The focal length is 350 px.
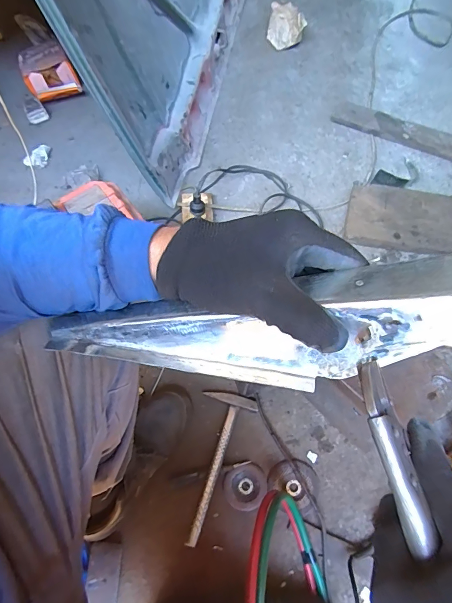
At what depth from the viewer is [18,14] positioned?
1263 millimetres

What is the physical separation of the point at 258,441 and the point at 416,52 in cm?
133.9

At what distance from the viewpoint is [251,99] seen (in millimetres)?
1160

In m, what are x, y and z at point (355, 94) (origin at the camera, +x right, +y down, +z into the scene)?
(0.405, -0.638, 1.125)

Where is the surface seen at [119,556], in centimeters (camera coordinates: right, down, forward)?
(-19.8, 47.7, 62.0)

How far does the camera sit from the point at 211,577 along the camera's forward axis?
0.596 metres

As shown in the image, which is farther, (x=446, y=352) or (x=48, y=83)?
(x=48, y=83)

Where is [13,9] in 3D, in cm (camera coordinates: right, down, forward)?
(-72.0, -98.4, 127.2)

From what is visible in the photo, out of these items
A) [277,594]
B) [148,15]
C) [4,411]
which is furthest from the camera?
[148,15]

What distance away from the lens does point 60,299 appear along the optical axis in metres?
0.294

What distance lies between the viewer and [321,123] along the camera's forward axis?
1.074 meters

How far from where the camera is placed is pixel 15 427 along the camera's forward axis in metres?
0.336

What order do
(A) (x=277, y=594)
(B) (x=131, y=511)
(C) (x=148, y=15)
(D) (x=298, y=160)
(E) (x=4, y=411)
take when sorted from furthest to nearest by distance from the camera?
(D) (x=298, y=160) → (C) (x=148, y=15) → (B) (x=131, y=511) → (A) (x=277, y=594) → (E) (x=4, y=411)

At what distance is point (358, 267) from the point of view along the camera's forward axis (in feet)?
0.855

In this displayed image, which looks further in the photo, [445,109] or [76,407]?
[445,109]

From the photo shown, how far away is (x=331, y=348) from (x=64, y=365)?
0.887ft

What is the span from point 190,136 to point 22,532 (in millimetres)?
971

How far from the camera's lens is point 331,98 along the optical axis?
44.51 inches

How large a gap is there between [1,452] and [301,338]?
307 mm

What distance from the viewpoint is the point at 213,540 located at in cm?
62.7

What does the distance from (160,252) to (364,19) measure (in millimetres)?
1499

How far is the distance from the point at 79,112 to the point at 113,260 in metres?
1.161

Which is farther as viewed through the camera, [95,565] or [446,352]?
[446,352]
